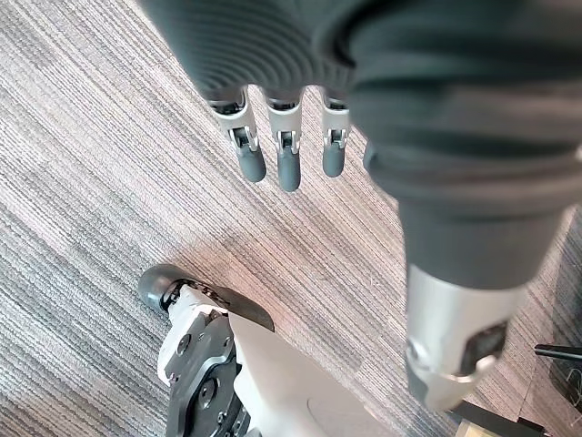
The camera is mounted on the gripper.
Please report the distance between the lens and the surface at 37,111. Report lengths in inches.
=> 14.7 in
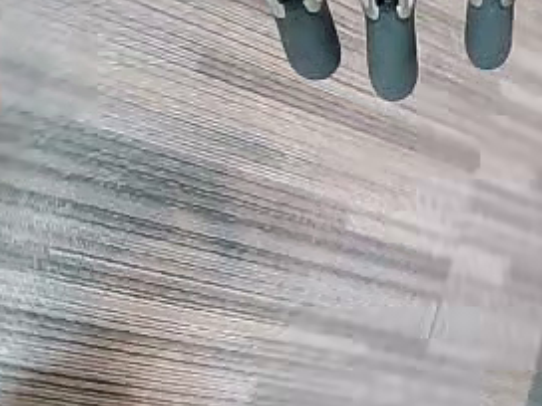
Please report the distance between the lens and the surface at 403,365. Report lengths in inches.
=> 24.5 in
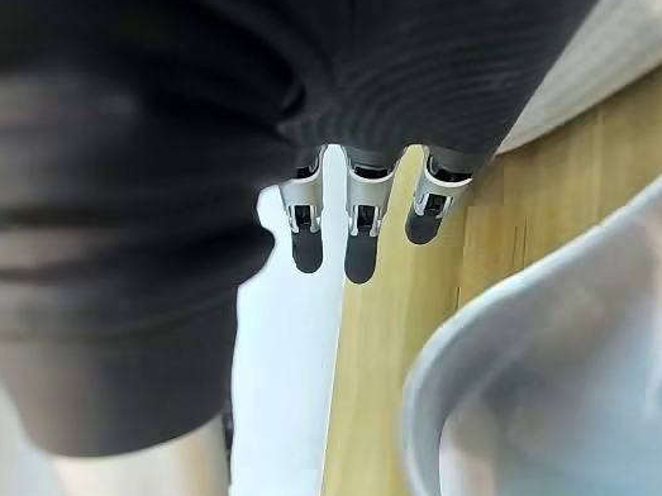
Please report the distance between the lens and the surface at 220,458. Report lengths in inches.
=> 2.4 in
